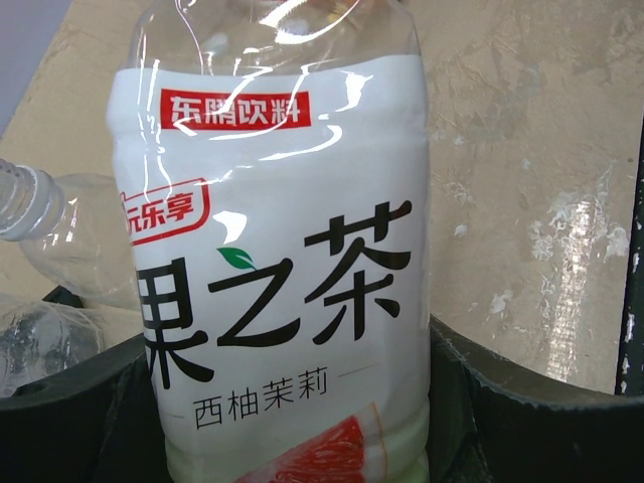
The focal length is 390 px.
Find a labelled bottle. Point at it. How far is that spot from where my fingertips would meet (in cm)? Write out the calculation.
Where the fingertips would meet: at (306, 309), depth: about 14.8 cm
Labelled bottle: at (267, 120), depth: about 7.0 cm
Ahead = object depth - fingertip depth = 7.0 - 14.8 = -7.8 cm
Right of the fingertips: about -0.3 cm
Down from the fingertips: about -4.7 cm
Straight-line distance = sqrt(ahead^2 + right^2 + down^2) = sqrt((-7.8)^2 + (-0.3)^2 + (-4.7)^2) = 9.1 cm
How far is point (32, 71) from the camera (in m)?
0.540
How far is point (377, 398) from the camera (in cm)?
8.4
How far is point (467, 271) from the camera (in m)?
0.283
